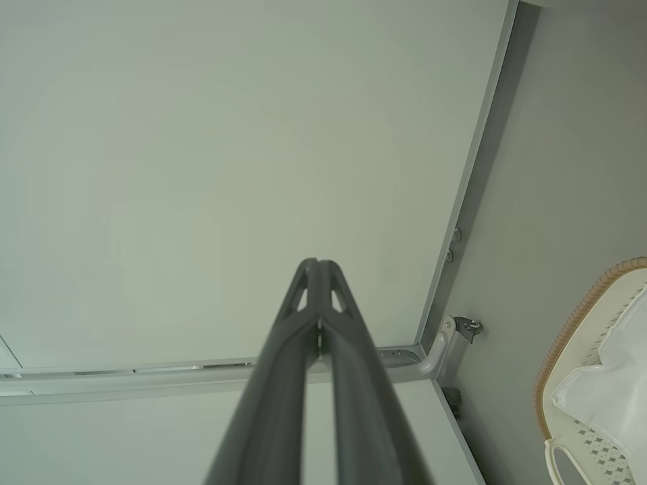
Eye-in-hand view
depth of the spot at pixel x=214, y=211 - 705 mm
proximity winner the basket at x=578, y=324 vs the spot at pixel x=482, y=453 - the basket at x=578, y=324
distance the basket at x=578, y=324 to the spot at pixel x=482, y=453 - 613 mm
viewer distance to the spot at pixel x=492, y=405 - 790 mm
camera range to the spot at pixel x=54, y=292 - 740 mm
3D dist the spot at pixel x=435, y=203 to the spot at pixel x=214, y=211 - 499 mm
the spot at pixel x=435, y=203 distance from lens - 775 mm
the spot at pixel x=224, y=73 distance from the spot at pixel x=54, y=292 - 643 mm
